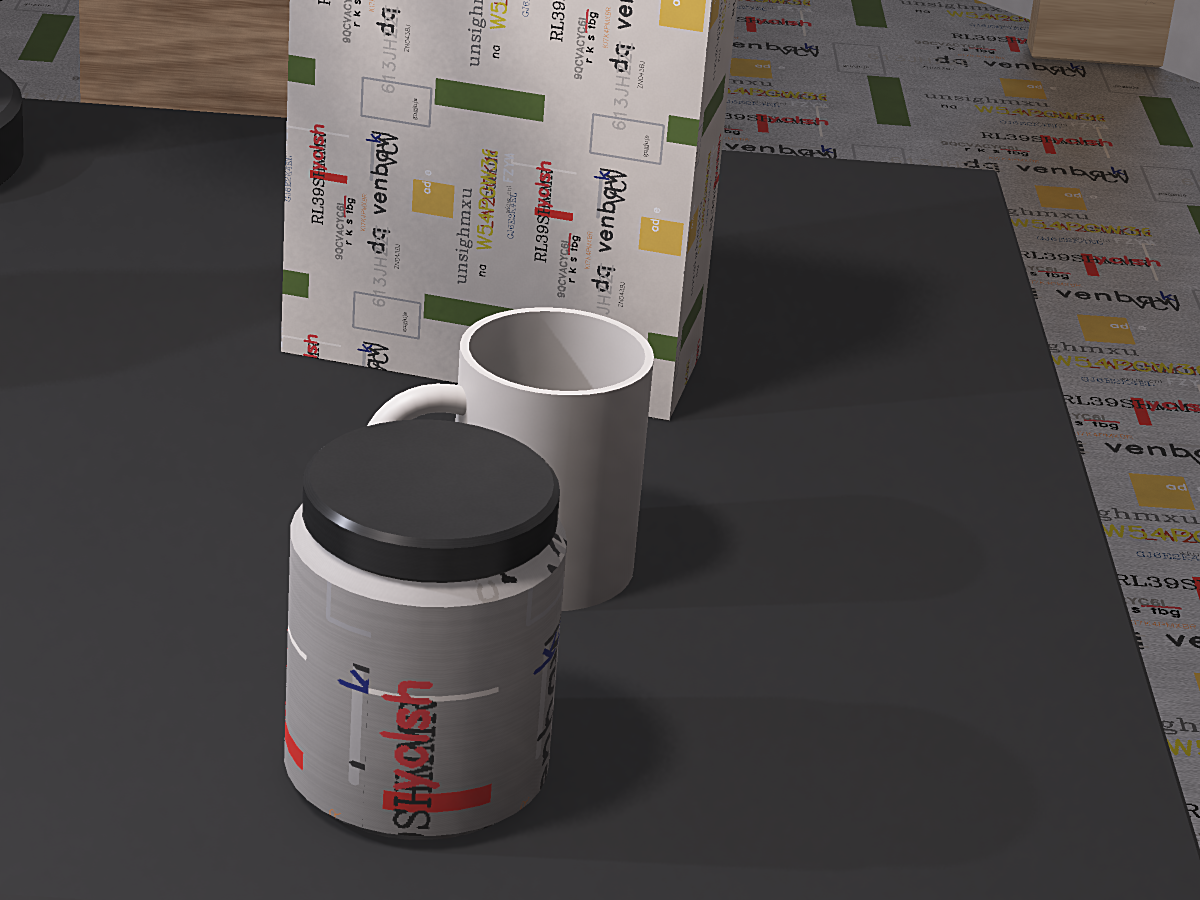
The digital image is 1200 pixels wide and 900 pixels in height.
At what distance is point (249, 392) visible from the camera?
1120 mm

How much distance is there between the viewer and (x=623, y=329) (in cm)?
99.9

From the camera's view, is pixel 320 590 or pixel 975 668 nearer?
pixel 320 590

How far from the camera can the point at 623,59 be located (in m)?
1.06

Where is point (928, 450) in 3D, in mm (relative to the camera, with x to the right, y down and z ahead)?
(131, 0, 1121)

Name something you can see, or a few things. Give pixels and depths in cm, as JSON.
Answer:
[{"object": "jar", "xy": [423, 628], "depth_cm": 82.5}]

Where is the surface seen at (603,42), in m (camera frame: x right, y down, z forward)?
(0.001, -0.154, 1.058)

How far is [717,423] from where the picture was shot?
112.8cm

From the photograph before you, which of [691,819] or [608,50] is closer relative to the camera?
[691,819]

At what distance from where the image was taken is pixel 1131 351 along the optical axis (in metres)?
2.90

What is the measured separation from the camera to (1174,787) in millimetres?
926

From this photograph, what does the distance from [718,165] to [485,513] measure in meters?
0.34

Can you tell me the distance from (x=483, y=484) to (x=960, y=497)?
0.980 ft

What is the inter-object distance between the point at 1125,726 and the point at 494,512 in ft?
0.84

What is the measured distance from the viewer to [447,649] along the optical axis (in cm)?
83.0

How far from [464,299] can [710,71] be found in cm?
13.8

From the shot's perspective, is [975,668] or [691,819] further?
[975,668]

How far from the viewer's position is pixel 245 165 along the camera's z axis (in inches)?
51.97
